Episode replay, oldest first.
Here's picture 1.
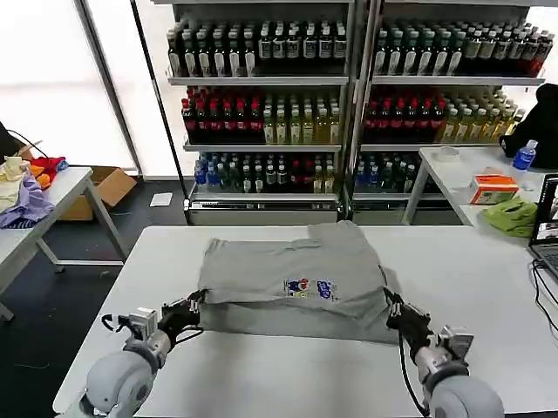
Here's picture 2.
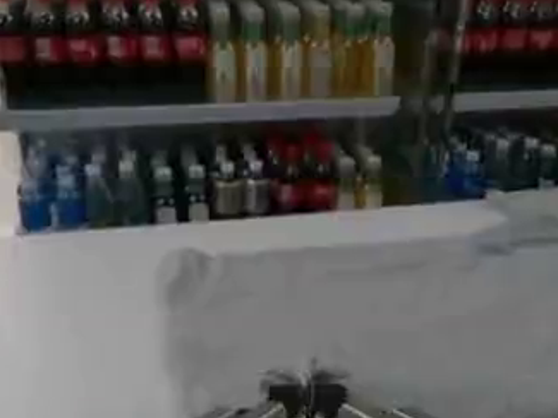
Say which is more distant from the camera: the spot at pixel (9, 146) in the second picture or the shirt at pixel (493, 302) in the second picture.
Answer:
The spot at pixel (9, 146) in the second picture
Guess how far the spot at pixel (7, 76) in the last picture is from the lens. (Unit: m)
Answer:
About 1.17 metres
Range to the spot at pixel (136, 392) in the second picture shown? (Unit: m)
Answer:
About 0.33 metres
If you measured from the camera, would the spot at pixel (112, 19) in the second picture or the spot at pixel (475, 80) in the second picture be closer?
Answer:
The spot at pixel (112, 19) in the second picture
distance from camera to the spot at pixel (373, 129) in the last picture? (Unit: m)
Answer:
About 1.51 metres
